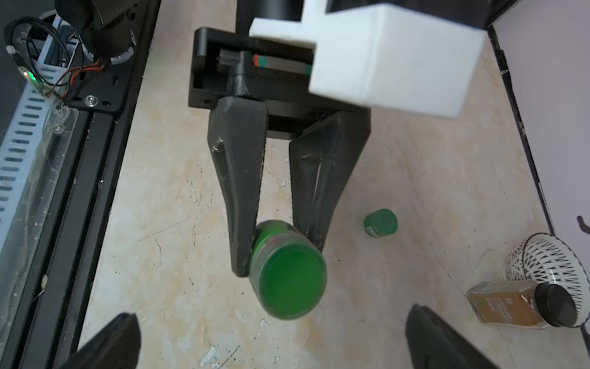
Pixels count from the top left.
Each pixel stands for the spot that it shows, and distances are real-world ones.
Please estimate how far the point at (333, 164) lies from the point at (581, 211).
Answer: 64 cm.
Please estimate how far the point at (251, 167) lies from the point at (505, 40).
Answer: 82 cm.
Please estimate how far the point at (351, 141) lies from the point at (22, 104).
Answer: 43 cm.
Where along the depth axis is the point at (351, 141), counting from the camera?
Answer: 14 cm.
Which one is closer up, the point at (505, 40) or the point at (333, 164)?
Answer: The point at (333, 164).
